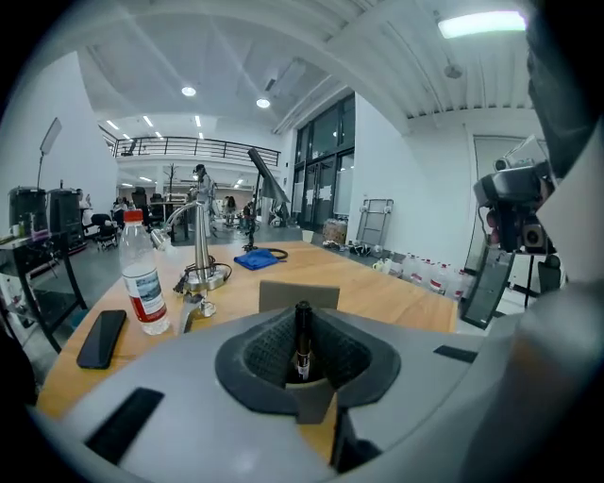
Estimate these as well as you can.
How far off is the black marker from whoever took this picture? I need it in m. about 0.09 m
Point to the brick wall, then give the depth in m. not in the image
